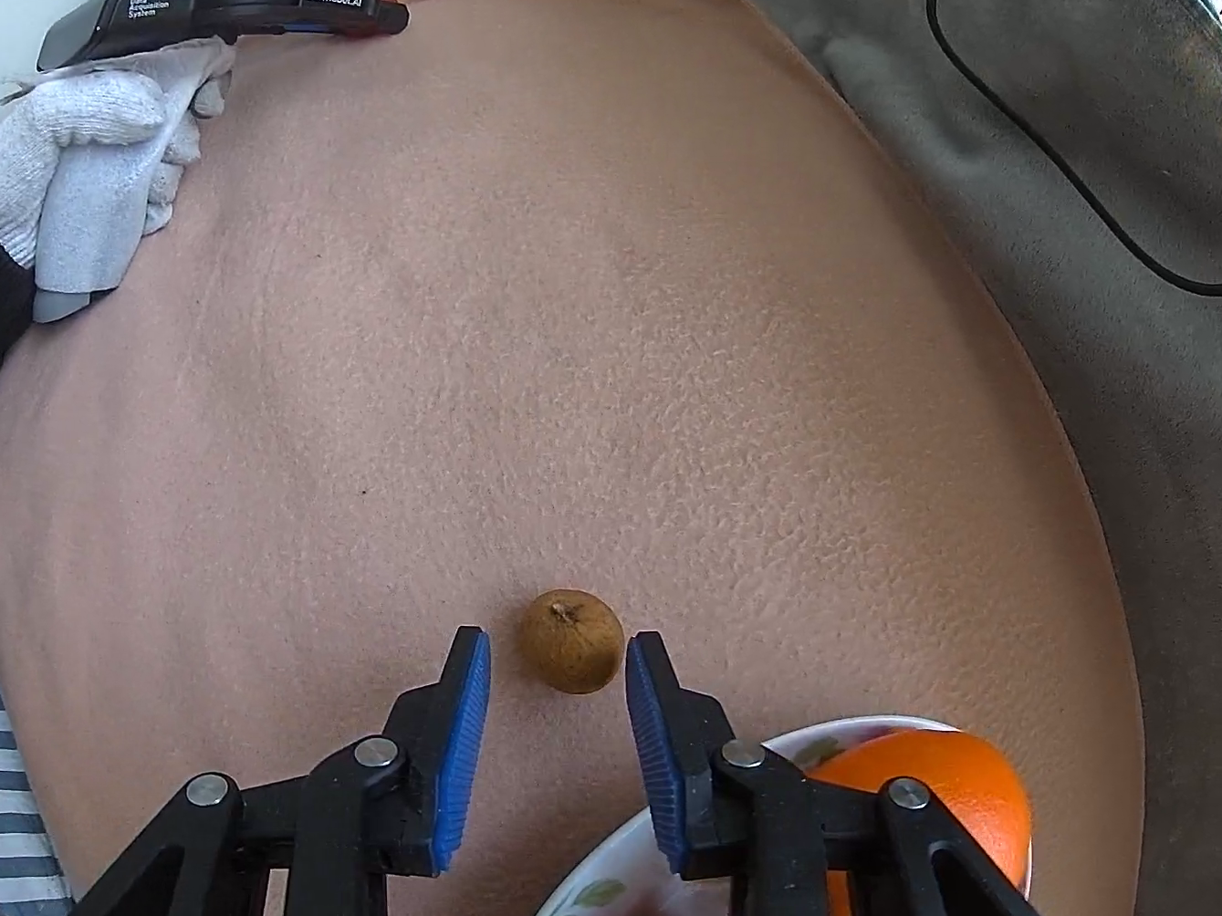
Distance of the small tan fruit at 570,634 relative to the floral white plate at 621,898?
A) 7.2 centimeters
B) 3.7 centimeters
A
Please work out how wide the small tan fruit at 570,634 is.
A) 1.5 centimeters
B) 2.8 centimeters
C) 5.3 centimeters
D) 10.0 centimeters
B
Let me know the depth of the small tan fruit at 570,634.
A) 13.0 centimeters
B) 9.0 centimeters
A
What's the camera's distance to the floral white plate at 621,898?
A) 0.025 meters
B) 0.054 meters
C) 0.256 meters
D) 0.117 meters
D
